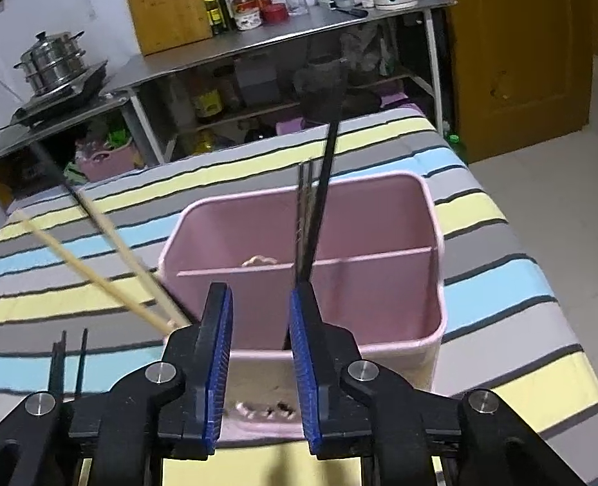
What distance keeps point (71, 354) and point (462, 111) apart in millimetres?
1518

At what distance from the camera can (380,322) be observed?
0.765 ft

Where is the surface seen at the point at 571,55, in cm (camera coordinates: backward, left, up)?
(-131.5, -125.8, 77.3)

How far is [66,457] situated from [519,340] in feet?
0.962

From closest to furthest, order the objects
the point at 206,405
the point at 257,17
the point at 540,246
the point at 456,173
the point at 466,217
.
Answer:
1. the point at 206,405
2. the point at 466,217
3. the point at 456,173
4. the point at 540,246
5. the point at 257,17

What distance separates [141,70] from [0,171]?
2.433ft

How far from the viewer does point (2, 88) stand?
1303 mm

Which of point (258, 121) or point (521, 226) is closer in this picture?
point (521, 226)

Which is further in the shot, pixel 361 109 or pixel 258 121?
pixel 258 121

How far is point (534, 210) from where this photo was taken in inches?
50.99

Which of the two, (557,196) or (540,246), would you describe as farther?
(557,196)

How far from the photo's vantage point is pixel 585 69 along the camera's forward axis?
1368 millimetres

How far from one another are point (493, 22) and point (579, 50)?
0.557 m

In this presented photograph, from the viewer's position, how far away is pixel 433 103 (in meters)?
1.324

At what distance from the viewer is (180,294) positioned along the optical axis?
0.221m

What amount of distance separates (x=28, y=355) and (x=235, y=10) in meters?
1.413

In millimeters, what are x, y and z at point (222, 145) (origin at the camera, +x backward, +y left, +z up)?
(-1624, 323, 410)

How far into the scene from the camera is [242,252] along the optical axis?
0.269 metres

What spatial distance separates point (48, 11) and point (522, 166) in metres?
2.151

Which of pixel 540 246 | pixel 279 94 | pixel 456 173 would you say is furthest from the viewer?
pixel 279 94

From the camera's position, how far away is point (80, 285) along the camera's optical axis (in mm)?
428

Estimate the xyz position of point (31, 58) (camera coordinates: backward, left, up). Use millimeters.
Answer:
(-1071, 955, 647)

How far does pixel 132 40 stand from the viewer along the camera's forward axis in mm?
1391
